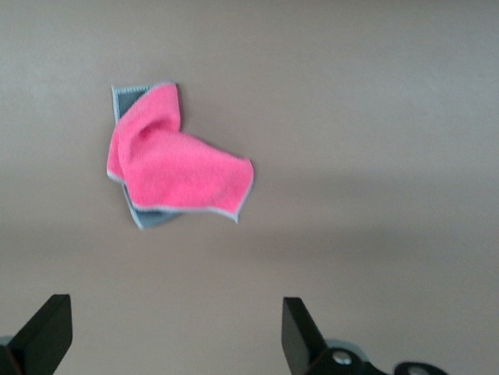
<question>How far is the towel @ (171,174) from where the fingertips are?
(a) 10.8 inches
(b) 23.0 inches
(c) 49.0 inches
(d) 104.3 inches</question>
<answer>a</answer>
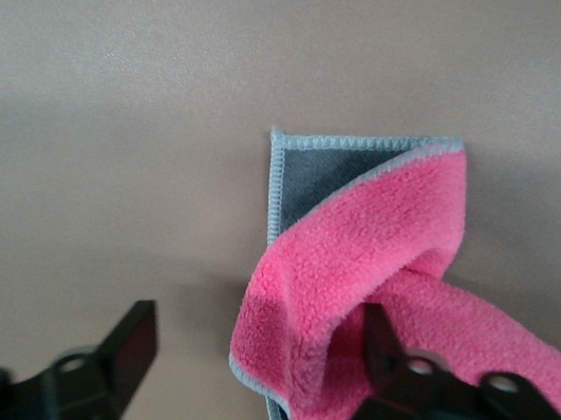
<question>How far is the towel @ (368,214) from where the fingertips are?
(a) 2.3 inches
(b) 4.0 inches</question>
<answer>a</answer>
